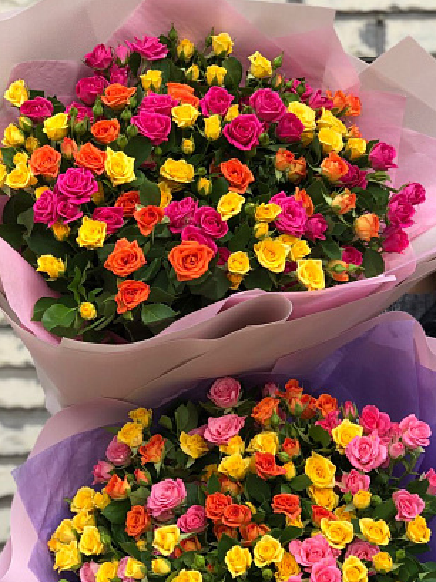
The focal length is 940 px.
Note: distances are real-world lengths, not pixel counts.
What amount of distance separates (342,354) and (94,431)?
0.96ft

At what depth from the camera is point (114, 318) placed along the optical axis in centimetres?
93

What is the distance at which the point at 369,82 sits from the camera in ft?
3.59

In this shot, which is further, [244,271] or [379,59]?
[379,59]

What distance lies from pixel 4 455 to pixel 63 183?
5.00ft

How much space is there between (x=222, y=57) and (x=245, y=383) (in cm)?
36

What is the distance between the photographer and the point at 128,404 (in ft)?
3.39

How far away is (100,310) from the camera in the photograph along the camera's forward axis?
92 cm

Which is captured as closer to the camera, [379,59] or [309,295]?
[309,295]

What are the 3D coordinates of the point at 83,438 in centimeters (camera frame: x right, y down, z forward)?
(-15, 17, 105)

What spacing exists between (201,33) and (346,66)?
6.6 inches

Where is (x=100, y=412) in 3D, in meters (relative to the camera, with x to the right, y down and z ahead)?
(-0.13, 0.14, 1.04)

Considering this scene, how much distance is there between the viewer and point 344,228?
3.23 feet

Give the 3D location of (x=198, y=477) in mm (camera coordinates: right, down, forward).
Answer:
(-21, 202, 1010)

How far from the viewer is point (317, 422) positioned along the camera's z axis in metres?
1.00

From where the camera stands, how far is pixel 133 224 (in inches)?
36.9

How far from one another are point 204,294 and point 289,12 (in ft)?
1.14

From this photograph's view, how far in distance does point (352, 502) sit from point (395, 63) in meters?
0.50

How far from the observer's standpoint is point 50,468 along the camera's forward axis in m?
1.04

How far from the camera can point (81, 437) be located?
1.05 m
